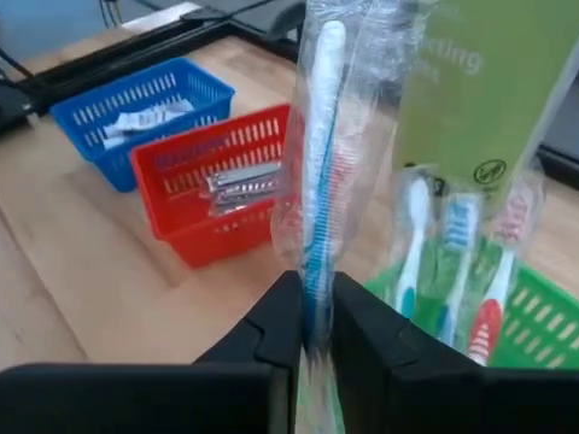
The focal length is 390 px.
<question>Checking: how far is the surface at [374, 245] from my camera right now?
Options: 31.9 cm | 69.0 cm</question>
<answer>31.9 cm</answer>
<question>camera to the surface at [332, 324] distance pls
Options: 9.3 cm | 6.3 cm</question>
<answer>9.3 cm</answer>
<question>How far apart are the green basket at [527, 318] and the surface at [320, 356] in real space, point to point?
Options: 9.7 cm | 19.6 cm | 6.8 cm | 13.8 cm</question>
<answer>19.6 cm</answer>
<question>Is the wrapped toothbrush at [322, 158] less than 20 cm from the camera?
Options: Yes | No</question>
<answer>Yes</answer>
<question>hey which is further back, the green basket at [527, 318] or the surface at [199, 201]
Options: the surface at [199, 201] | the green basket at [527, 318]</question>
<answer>the surface at [199, 201]</answer>
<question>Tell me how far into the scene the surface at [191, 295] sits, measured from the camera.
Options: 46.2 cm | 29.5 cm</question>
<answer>29.5 cm</answer>
